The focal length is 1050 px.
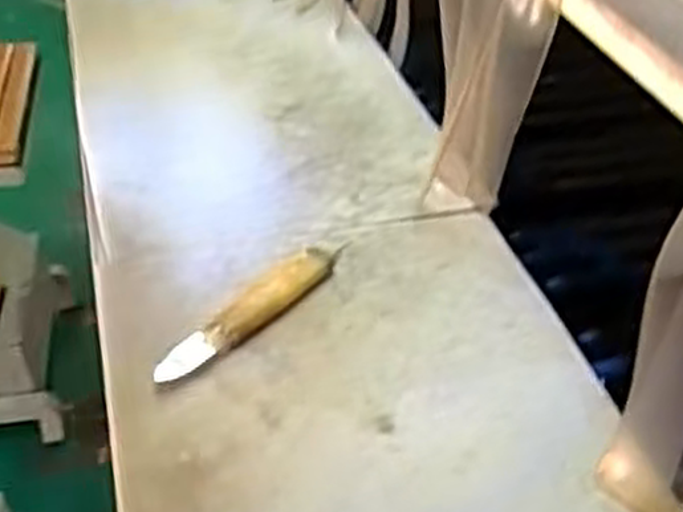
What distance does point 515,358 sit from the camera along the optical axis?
675 millimetres

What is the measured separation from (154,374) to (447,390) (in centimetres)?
18.0

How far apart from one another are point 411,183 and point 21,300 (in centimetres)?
103.0

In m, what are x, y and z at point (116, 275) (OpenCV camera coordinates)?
(-0.166, 0.014, 0.780)

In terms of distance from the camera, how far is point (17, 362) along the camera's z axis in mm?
1625

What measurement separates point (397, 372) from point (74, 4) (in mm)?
725

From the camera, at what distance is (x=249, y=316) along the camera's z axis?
69.4 centimetres

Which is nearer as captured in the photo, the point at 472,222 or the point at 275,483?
the point at 275,483

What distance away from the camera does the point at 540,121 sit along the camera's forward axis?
3.407 ft

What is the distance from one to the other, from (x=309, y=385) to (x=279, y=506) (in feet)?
0.322

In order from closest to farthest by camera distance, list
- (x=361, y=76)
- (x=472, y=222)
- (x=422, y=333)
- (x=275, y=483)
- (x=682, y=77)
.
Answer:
(x=682, y=77)
(x=275, y=483)
(x=422, y=333)
(x=472, y=222)
(x=361, y=76)

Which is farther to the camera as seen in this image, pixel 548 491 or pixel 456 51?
pixel 456 51

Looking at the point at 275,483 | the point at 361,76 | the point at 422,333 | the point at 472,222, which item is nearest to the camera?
the point at 275,483

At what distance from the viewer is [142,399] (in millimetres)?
639

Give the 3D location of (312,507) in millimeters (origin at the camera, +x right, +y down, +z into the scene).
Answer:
(-16, 138, 576)

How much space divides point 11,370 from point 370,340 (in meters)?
1.062

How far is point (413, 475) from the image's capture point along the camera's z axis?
1.945ft

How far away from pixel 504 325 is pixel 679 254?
19.4 centimetres

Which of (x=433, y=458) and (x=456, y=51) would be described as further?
(x=456, y=51)

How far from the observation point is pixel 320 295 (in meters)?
0.724

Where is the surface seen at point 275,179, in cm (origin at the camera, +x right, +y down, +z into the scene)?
(-5.5, -6.3, 87.1)

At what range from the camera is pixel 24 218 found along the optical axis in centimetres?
237.4

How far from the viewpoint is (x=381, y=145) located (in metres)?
0.917
